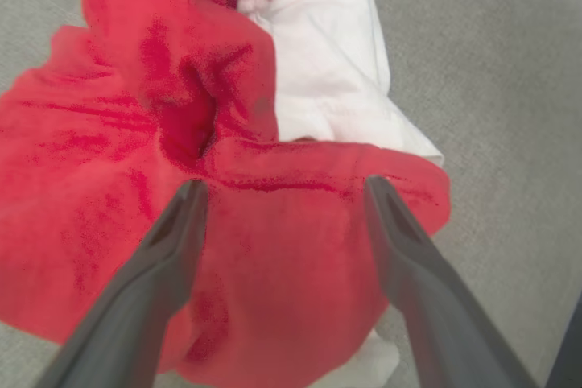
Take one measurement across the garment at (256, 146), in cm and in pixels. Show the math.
Actual span ≈ 16.7 cm
Opposite edges: (31, 69), (450, 212)
Apparent span = √((450 - 31)² + (212 - 69)²) = 443 px
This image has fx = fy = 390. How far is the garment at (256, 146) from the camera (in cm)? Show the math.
Distance = focal length × actual span / apparent span = 390 × 16.7 / 443 = 14.7 cm
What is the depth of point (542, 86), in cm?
23.3
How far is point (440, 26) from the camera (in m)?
0.242
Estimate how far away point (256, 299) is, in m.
0.115
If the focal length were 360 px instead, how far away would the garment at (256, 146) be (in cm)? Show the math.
Distance = focal length × actual span / apparent span = 360 × 16.7 / 443 = 13.6 cm
